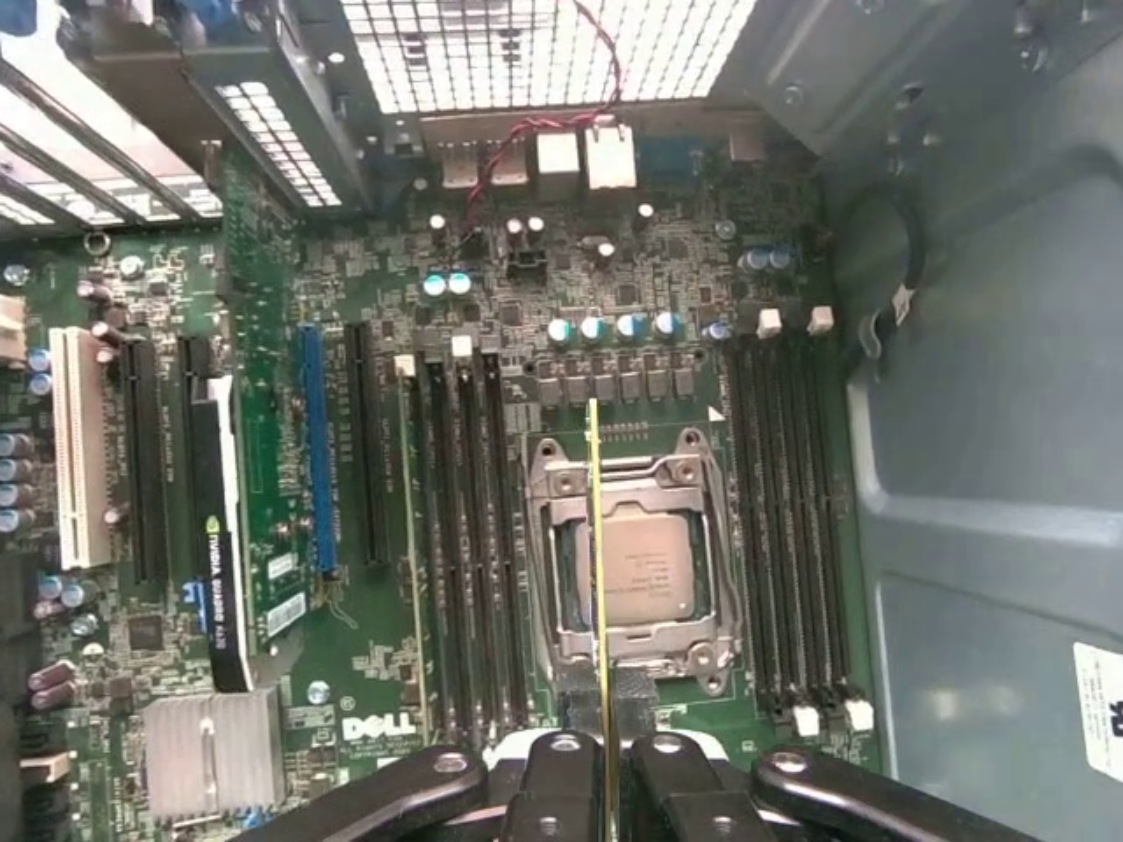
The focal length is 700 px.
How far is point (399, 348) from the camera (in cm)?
26.6
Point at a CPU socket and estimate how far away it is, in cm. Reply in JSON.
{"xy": [636, 576], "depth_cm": 26.0}
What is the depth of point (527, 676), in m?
0.263
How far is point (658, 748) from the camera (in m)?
0.114
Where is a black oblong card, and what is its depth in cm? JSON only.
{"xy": [220, 528], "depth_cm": 19.1}
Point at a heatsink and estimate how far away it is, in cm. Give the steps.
Pixel: (213, 756)
Endpoints: (144, 761), (282, 746)
Size in pixels = √((282 - 144)² + (761 - 746)²) = 139 px
Physical size ≈ 4.6 cm
Distance from the camera = focal length · physical size / size in pixels = 700 · 4.6 / 139 = 23.2 cm
